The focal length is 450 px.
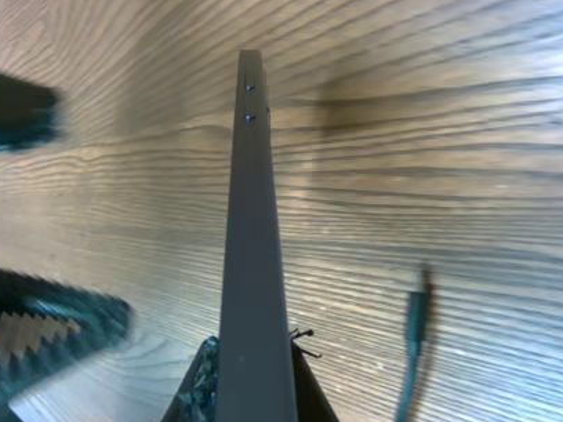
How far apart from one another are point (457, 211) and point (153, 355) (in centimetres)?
28.9

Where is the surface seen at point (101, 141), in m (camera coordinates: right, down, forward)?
(-0.149, -0.057, 0.362)

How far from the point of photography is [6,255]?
61.9cm

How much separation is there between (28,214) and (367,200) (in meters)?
0.465

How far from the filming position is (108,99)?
0.342 meters

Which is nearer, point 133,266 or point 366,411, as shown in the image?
point 366,411

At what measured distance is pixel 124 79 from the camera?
320 millimetres

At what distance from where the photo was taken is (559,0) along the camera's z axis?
5.60 inches

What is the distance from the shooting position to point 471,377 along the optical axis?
18.9 centimetres

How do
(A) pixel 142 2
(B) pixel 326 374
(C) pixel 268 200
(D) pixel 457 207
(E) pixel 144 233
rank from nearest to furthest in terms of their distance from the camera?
1. (C) pixel 268 200
2. (D) pixel 457 207
3. (B) pixel 326 374
4. (A) pixel 142 2
5. (E) pixel 144 233

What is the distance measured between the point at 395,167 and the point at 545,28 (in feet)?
0.236

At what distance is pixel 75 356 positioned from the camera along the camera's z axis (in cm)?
15.8

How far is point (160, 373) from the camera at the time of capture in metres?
0.372

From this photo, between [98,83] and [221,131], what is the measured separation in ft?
0.493

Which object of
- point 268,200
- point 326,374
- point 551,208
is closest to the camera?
point 268,200

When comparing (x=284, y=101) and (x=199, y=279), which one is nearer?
(x=284, y=101)

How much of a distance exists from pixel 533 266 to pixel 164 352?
0.933ft

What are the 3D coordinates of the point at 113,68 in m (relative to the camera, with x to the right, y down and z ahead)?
(-0.125, -0.107, 0.327)

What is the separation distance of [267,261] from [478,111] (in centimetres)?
12.0

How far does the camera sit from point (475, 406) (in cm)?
19.0

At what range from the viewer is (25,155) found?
1.609ft

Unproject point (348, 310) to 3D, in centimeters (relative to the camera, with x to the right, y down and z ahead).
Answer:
(3.3, 4.9, 22.5)
